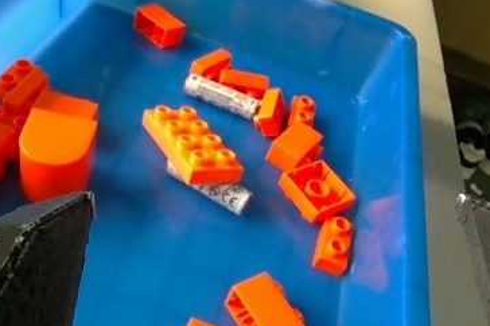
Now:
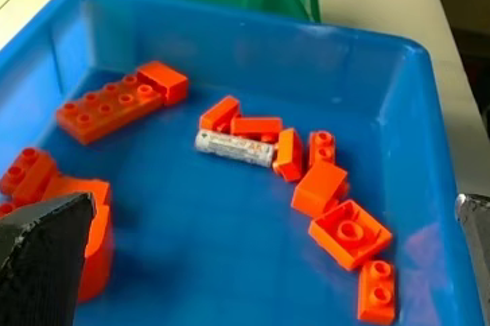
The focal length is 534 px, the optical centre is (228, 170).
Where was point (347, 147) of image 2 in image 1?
[326, 116]
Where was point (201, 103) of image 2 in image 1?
[194, 51]
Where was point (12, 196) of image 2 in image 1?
[2, 100]
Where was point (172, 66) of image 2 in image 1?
[172, 12]
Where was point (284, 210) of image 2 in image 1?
[259, 160]
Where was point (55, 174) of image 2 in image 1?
[47, 88]
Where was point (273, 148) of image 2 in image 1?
[257, 103]
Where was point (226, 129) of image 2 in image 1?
[215, 78]
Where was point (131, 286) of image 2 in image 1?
[105, 201]
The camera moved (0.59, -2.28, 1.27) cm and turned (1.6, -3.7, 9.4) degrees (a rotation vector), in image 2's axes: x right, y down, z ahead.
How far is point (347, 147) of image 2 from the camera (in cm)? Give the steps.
Match in image 1: (326, 116)
Lens distortion: small
Without the rotation = (326, 116) rotated by (-1.6, 3.7, -9.4) degrees = (353, 112)
Parallax in y = 112 − 147 = -35 px
Pixels from centre = 112 − 170 = -58 px
Depth = (focal length × move down − pixels from centre × move ahead) ÷ parallax = (534 × (-2.28) − (-58) × 1.27) ÷ (-35) = (-1217.52 − (-73.66)) ÷ (-35) = -1143.86 ÷ (-35) = 32.7 cm
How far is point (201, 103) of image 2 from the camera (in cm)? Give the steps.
Match in image 1: (194, 51)
Lens distortion: small
Without the rotation = (194, 51) rotated by (-1.6, 3.7, -9.4) degrees = (211, 71)
Parallax in y = 71 − 103 = -32 px
Pixels from centre = 71 − 170 = -99 px
Depth = (focal length × move down − pixels from centre × move ahead) ÷ parallax = (534 × (-2.28) − (-99) × 1.27) ÷ (-32) = (-1217.52 − (-125.73)) ÷ (-32) = -1091.79 ÷ (-32) = 34.1 cm
